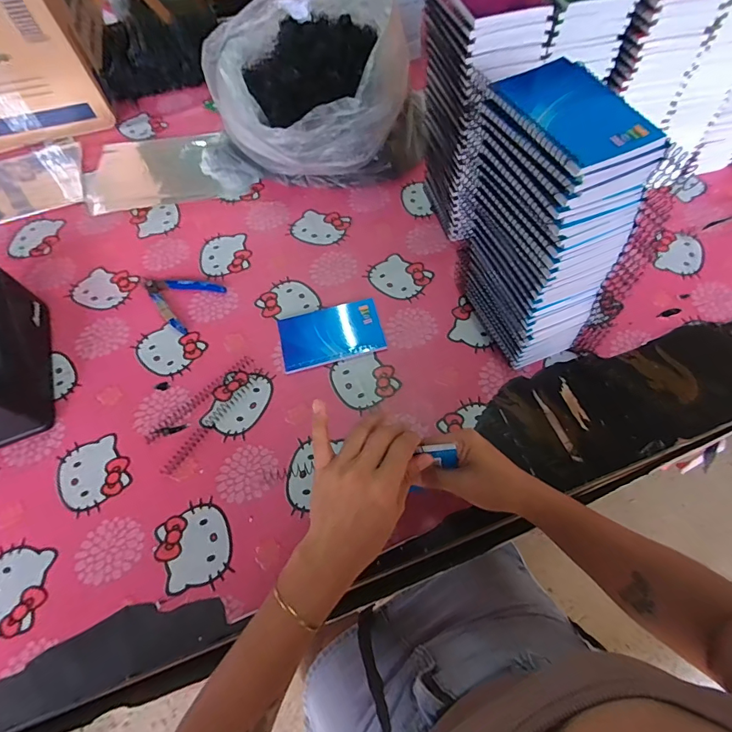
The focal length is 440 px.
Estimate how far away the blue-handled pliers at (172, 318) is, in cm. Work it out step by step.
Edges: (145, 288), (226, 289)
Real span across the view ~ 11.2 cm
Span in pixels = sqrt((226 - 145)**2 + (289 - 288)**2) = 81 px
Distance = focal length * real span / span in pixels = 440 * 11.2 / 81 = 60.8 cm
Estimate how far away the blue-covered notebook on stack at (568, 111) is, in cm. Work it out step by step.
Edges: (492, 85), (664, 145)
Real span across the view ~ 14.7 cm
Span in pixels = sqrt((664 - 492)**2 + (145 - 85)**2) = 182 px
Distance = focal length * real span / span in pixels = 440 * 14.7 / 182 = 35.5 cm
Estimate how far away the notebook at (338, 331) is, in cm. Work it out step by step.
Edges: (281, 350), (381, 324)
Real span across the view ~ 13.4 cm
Span in pixels = sqrt((381 - 281)**2 + (350 - 324)**2) = 103 px
Distance = focal length * real span / span in pixels = 440 * 13.4 / 103 = 57.2 cm
